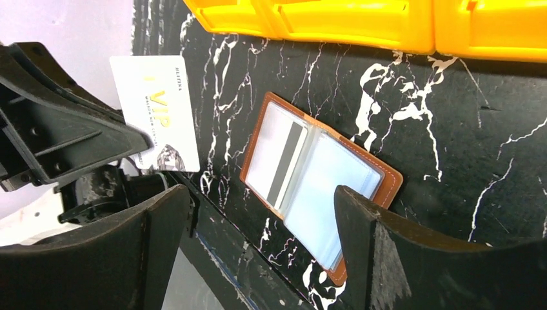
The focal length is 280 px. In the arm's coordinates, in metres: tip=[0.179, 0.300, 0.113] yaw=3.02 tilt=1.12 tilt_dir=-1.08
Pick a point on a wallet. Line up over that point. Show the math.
Wallet: pixel (302, 159)
Going straight down, the gripper lands at: (352, 177)
Error right in the image ≈ -0.049 m
Error up in the image ≈ 0.011 m
Image right, in the arm's axes = (cos(yaw), sin(yaw)) = (cos(3.02), sin(3.02)) = (-0.993, 0.121)
Image up, in the arm's axes = (-sin(yaw), cos(yaw)) = (-0.121, -0.993)
Move = error right × image right + error up × image up = -0.049 × (-0.993, 0.121) + 0.011 × (-0.121, -0.993) = (0.047, -0.017) m
Goal = tip + move = (0.179, 0.300) + (0.047, -0.017) = (0.226, 0.283) m
Distance to move = √(0.047² + (-0.017)²) = 0.050 m
Lined up already (within 0.02 m)? 0.050 ≥ 0.02, so no
